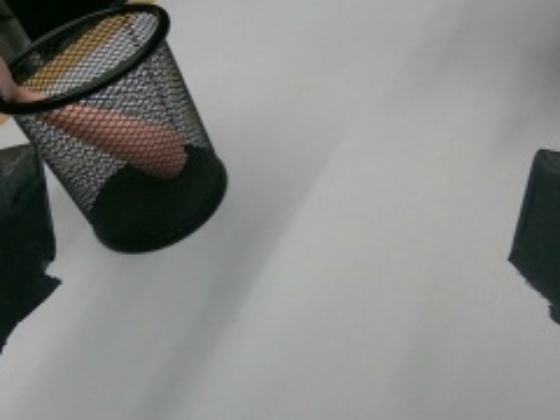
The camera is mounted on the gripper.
Of the surface at (x=183, y=99) and the surface at (x=59, y=414), the camera is closer to the surface at (x=59, y=414).
Of the surface at (x=341, y=124) and the surface at (x=131, y=288), the camera is closer to the surface at (x=131, y=288).
Of the surface at (x=512, y=414) and the surface at (x=110, y=166), the camera is closer to the surface at (x=512, y=414).
